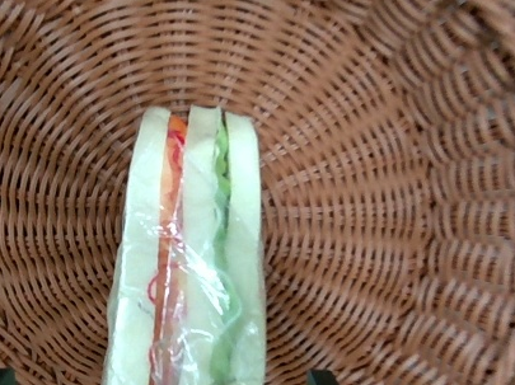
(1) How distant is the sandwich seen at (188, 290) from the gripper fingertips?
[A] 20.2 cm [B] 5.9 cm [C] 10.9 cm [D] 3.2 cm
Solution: D
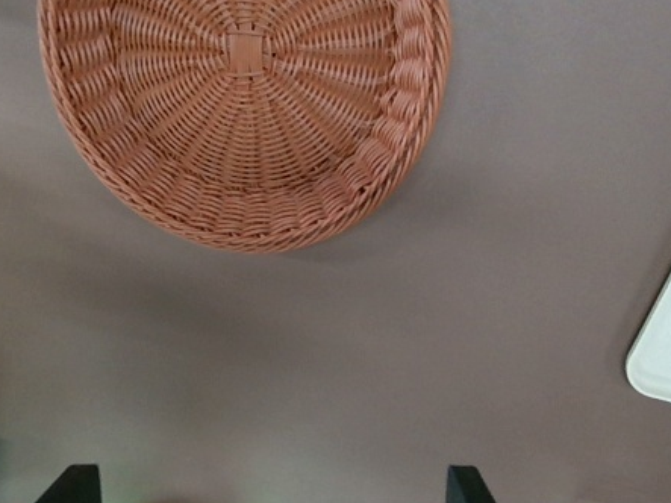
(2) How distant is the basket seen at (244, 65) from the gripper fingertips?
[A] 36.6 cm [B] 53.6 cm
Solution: A
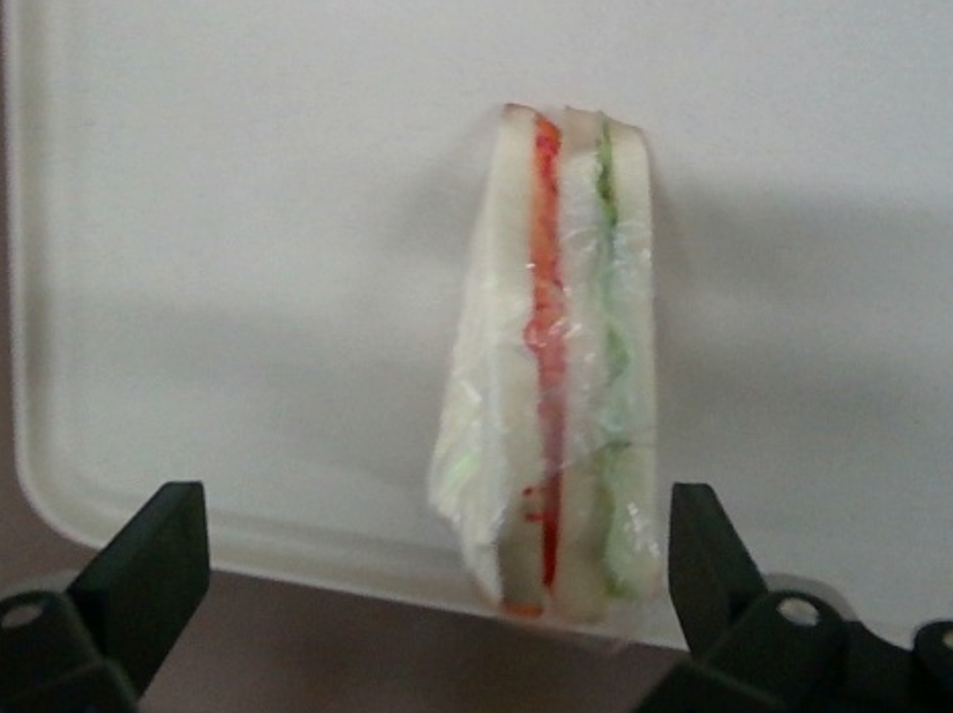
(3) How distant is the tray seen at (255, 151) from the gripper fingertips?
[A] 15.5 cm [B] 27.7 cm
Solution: A
